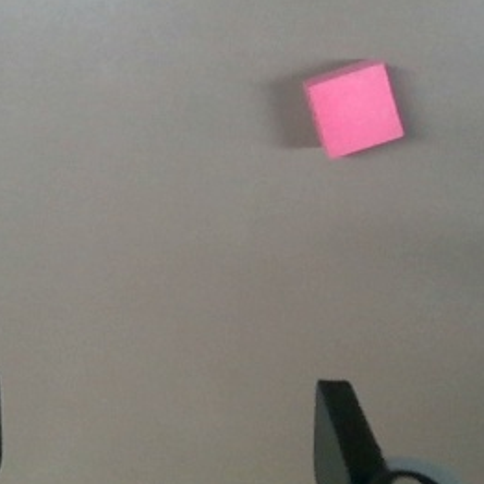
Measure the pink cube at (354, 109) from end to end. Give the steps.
True span ≈ 6.4 cm
Endpoints: (342, 69), (366, 148)
Span in pixels = √((366 − 342)² + (148 − 69)²) = 83 px
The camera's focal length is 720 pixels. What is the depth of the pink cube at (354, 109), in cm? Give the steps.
Distance = focal length × true span ÷ span in pixels = 720 × 6.4 ÷ 83 = 55.5 cm
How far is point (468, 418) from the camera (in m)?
0.650
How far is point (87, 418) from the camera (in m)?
0.678
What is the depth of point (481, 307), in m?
0.630
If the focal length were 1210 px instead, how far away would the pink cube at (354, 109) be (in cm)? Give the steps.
Distance = focal length × true span ÷ span in pixels = 1210 × 6.4 ÷ 83 = 93.3 cm
